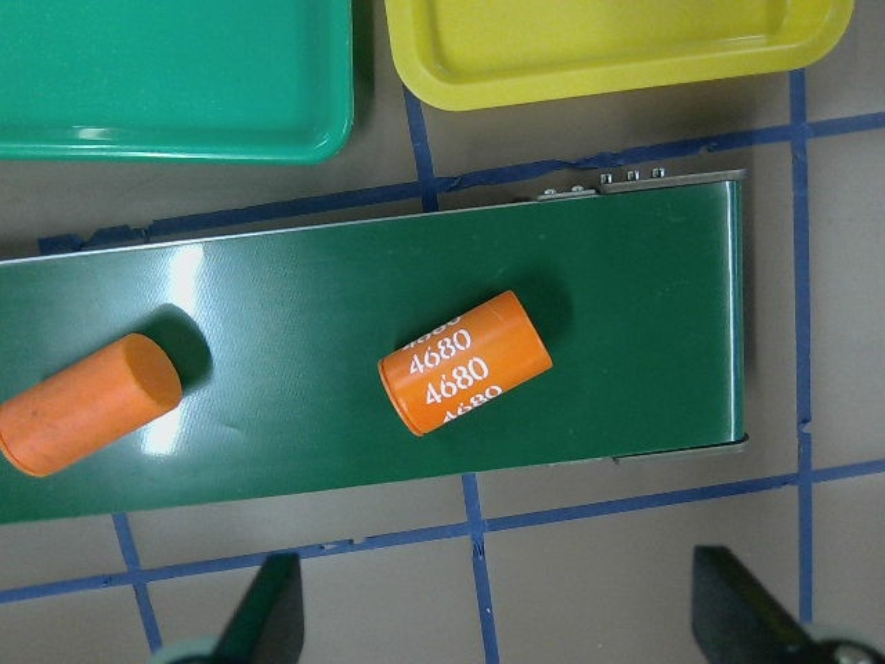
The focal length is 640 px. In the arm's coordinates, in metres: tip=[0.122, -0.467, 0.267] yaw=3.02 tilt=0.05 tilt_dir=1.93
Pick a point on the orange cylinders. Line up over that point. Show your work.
Orange cylinders: pixel (465, 364)
Going straight down, the gripper lands at: (461, 391)
Offset right in the image: about 0.003 m
Offset up in the image: about 0.014 m
Image right, in the arm's axes = (cos(yaw), sin(yaw)) = (cos(3.02), sin(3.02)) = (-0.993, 0.121)
Image up, in the arm's axes = (-sin(yaw), cos(yaw)) = (-0.121, -0.993)
Move = offset right * image right + offset up * image up = 0.003 * (-0.993, 0.121) + 0.014 * (-0.121, -0.993) = (-0.005, -0.014) m
Target = tip + move = (0.122, -0.467) + (-0.005, -0.014) = (0.117, -0.481) m
Length of the move = sqrt((-0.005)^2 + (-0.014)^2) = 0.015 m
Lined up before moving (within 0.02 m)? 0.015 < 0.02, so yes
